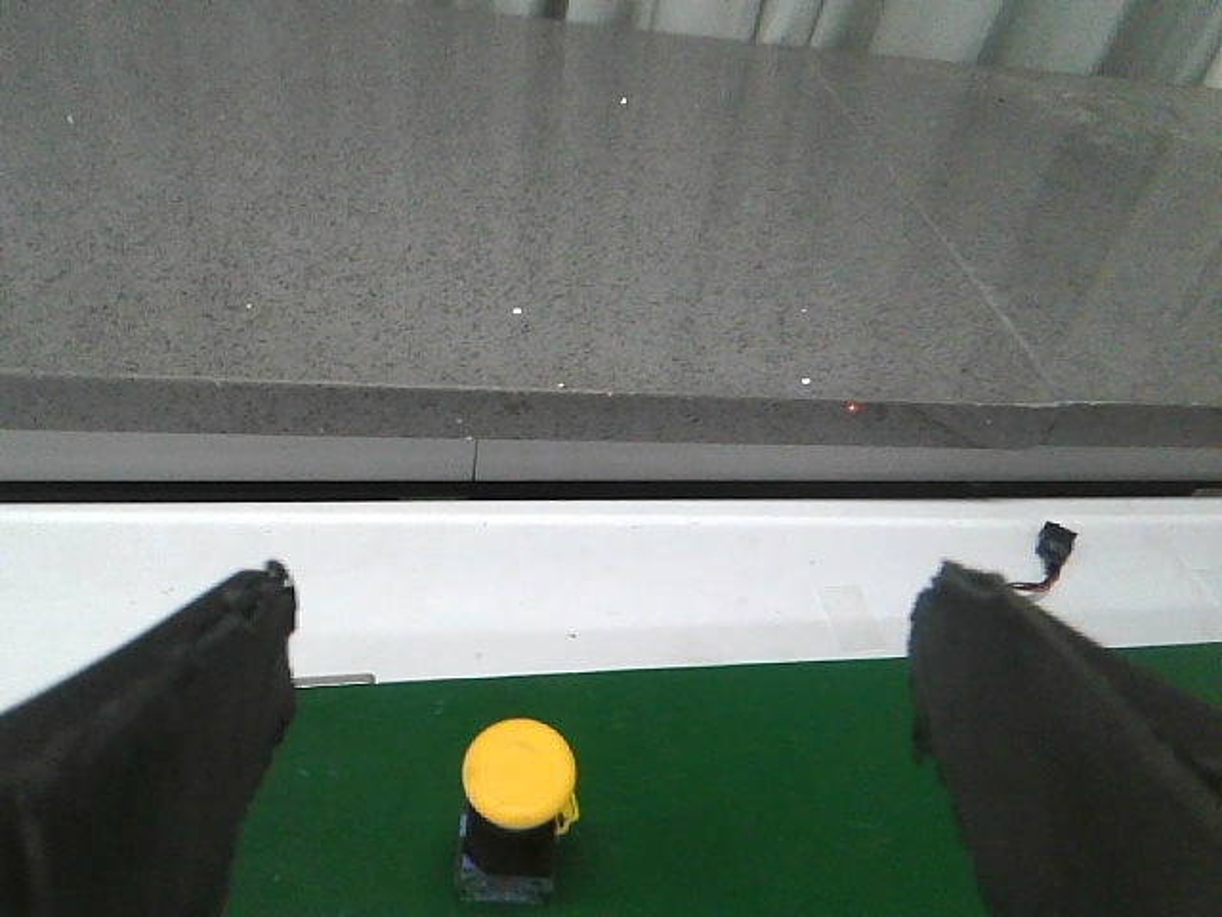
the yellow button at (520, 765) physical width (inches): 1.5
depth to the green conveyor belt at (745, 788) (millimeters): 402
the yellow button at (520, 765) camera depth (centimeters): 31.6
